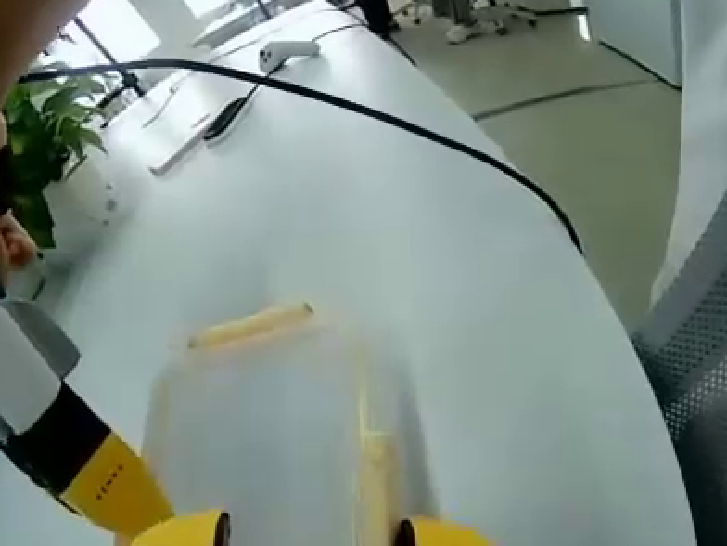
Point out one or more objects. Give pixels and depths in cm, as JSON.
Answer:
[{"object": "white table", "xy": [510, 305], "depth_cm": 21.1}, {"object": "container", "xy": [279, 507], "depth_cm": 16.3}]

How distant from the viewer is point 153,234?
0.433 meters

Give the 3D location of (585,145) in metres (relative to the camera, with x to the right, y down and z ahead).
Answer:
(0.996, -0.604, 1.498)

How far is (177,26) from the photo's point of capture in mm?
3245

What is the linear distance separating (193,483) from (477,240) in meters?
0.233

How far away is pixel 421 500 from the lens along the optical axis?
15.8 centimetres

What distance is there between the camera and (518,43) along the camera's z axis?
2358mm

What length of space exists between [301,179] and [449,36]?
2950mm

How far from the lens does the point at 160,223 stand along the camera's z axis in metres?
0.442

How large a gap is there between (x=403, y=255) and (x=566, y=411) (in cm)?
14.3

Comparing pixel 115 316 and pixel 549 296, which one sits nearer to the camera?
pixel 549 296

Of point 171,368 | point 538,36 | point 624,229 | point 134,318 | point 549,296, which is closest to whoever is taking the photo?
point 549,296

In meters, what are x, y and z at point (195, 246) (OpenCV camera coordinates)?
(-0.167, -0.031, 0.369)

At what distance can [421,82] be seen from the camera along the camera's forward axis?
431mm

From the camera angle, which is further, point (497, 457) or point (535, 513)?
point (497, 457)

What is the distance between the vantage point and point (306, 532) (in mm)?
151

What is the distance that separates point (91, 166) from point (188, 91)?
62.5cm

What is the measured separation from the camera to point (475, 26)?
8.264 feet
